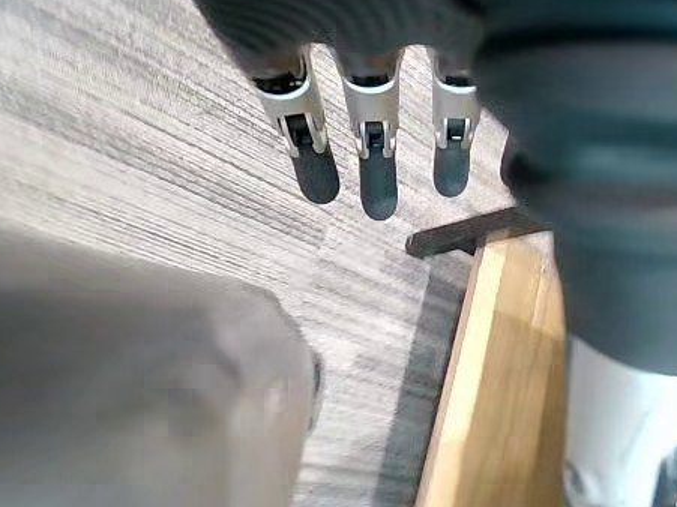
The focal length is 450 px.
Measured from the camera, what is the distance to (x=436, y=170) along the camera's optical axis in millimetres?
191

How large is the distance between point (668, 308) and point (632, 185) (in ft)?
0.047

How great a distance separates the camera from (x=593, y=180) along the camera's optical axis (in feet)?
0.145

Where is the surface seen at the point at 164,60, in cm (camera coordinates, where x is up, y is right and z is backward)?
(15.7, -13.9, -40.1)

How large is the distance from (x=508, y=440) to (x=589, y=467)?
1.245 ft

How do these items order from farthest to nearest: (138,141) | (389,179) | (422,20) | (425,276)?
(425,276) > (138,141) > (389,179) > (422,20)

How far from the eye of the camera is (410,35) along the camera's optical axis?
0.217 feet

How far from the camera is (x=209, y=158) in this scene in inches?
16.19

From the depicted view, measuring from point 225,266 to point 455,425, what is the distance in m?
0.246

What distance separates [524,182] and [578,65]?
15 mm

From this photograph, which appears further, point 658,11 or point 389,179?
point 389,179

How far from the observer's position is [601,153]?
0.042 meters

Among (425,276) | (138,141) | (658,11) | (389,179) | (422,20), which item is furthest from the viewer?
(425,276)

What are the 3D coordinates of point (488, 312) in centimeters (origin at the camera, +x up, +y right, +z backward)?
(-5.5, 14.1, -40.7)

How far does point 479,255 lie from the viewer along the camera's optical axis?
441 mm

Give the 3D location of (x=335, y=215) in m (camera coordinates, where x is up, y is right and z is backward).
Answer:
(0.039, -0.002, -0.468)

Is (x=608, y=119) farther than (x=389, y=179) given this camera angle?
No

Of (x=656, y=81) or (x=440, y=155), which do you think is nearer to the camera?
(x=656, y=81)

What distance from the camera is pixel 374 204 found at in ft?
0.617

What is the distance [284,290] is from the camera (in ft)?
1.410

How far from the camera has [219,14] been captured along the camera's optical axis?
85 millimetres

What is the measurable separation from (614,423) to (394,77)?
10.7 cm

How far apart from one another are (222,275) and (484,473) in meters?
0.287
